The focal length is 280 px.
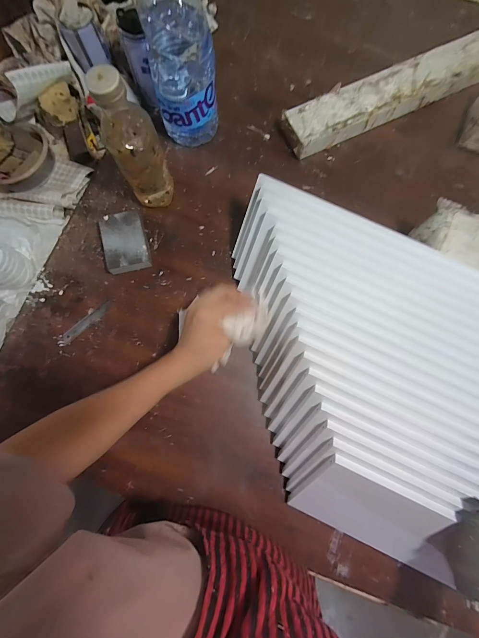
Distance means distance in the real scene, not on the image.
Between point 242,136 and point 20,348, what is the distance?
0.567 m

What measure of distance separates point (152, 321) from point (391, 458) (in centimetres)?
40.6

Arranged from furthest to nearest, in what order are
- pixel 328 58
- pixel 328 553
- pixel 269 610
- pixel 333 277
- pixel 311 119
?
pixel 328 58, pixel 311 119, pixel 328 553, pixel 333 277, pixel 269 610

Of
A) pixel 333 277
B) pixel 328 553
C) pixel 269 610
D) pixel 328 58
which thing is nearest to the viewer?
pixel 269 610

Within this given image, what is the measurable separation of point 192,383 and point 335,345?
234 mm

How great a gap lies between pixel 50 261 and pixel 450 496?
27.58 inches

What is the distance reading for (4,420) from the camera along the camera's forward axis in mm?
468

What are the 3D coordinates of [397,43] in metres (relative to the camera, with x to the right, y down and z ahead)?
(0.345, -0.600, 0.608)

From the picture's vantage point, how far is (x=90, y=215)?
1.705 feet

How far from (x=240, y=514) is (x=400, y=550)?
0.754ft

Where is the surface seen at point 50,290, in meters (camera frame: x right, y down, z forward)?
(-0.334, -0.050, 0.493)

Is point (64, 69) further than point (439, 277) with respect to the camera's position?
Yes

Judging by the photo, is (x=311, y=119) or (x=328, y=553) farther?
(x=311, y=119)

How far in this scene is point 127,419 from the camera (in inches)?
13.22

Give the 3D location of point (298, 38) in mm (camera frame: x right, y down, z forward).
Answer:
(129, -611, 607)

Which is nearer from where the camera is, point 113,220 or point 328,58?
point 113,220

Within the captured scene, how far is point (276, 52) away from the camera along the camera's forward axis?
23.43 inches

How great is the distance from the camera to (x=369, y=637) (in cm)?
123.4

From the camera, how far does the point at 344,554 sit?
0.418 m

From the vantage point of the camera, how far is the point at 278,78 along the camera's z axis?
0.585m

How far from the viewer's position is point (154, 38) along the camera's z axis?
0.387 meters

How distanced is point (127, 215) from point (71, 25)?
33.8 centimetres

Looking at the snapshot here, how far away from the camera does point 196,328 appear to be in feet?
1.184
